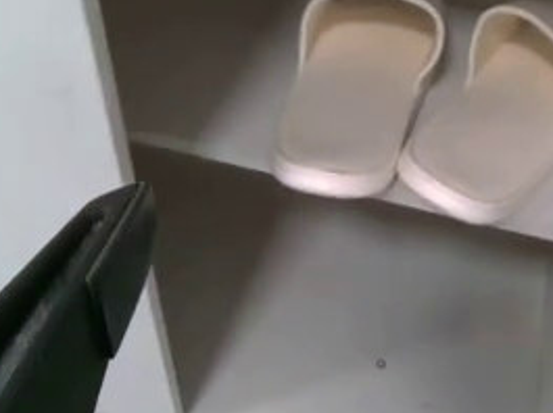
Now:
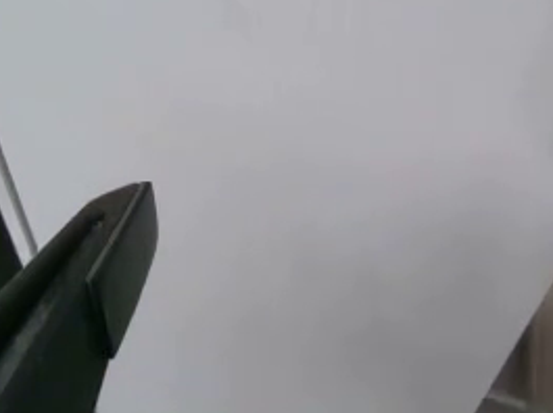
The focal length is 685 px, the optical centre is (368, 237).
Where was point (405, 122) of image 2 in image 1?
out of view
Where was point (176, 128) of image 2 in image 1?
out of view
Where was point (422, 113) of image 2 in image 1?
out of view
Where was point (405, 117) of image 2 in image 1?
out of view
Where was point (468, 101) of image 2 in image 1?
out of view
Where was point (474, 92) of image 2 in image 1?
out of view
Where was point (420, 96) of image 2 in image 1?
out of view
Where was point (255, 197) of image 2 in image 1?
out of view
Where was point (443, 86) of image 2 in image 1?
out of view
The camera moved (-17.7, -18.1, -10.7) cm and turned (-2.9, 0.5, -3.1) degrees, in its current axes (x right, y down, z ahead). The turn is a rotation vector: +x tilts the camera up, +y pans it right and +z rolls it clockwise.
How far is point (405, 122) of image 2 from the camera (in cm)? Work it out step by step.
Same point in image 1: out of view, so can't triangulate
Estimated depth ≈ 25.5 cm
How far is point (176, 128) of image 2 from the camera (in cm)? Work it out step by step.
Same point in image 1: out of view, so can't triangulate
Estimated depth ≈ 28.3 cm
